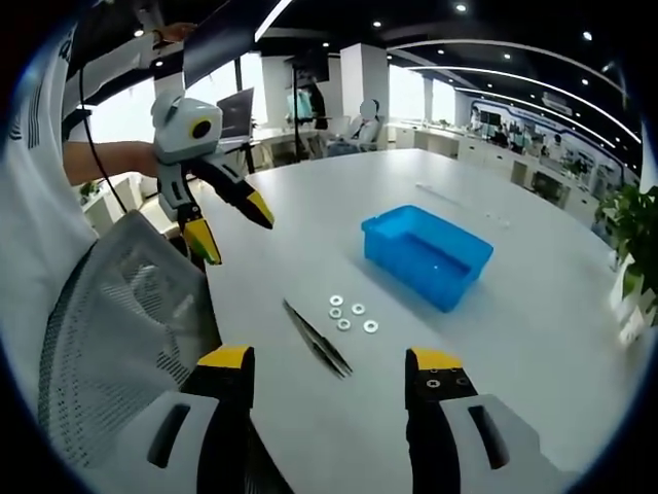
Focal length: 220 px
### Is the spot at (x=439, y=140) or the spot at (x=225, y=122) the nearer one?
Looks like the spot at (x=225, y=122).

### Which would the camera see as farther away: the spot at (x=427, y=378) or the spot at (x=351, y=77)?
The spot at (x=351, y=77) is the farther one.

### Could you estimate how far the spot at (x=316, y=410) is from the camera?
15.5 cm, roughly.

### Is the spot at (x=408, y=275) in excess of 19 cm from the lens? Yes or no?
Yes.

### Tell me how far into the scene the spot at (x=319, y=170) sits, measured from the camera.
About 73.0 cm.

